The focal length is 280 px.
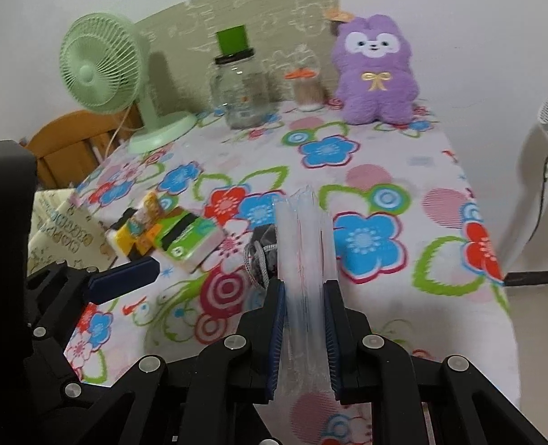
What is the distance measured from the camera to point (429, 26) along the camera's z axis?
0.366m

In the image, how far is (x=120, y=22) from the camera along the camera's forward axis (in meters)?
0.322

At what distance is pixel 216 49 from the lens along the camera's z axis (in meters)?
0.519

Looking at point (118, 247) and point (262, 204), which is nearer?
point (118, 247)

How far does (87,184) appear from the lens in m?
0.500

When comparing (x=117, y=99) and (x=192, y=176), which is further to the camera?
(x=117, y=99)

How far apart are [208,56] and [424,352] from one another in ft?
2.131

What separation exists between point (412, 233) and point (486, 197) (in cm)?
55.4

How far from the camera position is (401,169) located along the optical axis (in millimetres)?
303

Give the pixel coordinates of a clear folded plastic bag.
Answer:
(303, 235)

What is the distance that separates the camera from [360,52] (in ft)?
1.210

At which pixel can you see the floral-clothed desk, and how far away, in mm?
(393, 180), 292 mm

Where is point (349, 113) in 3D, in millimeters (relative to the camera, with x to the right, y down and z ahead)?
(117, -174, 406)

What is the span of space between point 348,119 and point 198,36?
15.54 inches

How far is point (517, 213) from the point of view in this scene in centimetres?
56.7

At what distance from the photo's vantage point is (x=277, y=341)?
0.276 feet

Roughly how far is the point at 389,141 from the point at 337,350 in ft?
1.148

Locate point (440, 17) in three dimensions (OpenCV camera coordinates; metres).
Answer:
(0.302, -0.392, 0.345)

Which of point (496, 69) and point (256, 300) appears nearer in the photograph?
point (256, 300)
